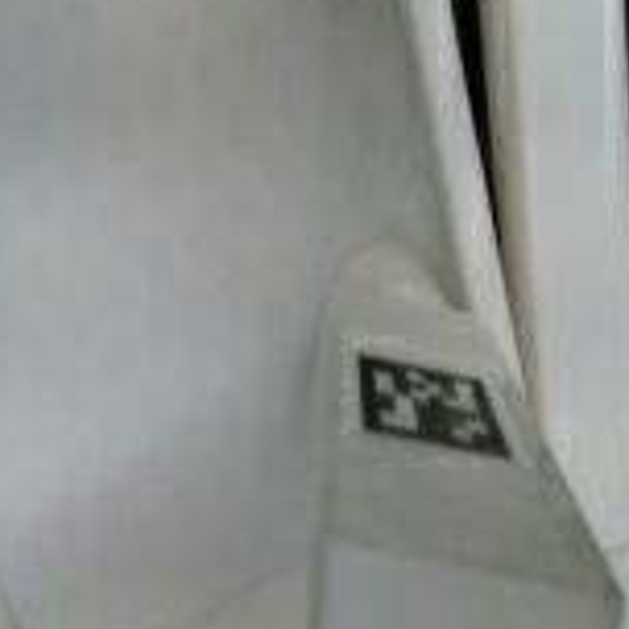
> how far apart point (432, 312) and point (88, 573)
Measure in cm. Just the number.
9.2
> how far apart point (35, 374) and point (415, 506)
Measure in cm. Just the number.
11.3
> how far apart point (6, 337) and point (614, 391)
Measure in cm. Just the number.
13.0
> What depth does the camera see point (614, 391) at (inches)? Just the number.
4.8
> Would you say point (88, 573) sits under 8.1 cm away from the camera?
nope
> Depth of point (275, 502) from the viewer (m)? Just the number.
0.156
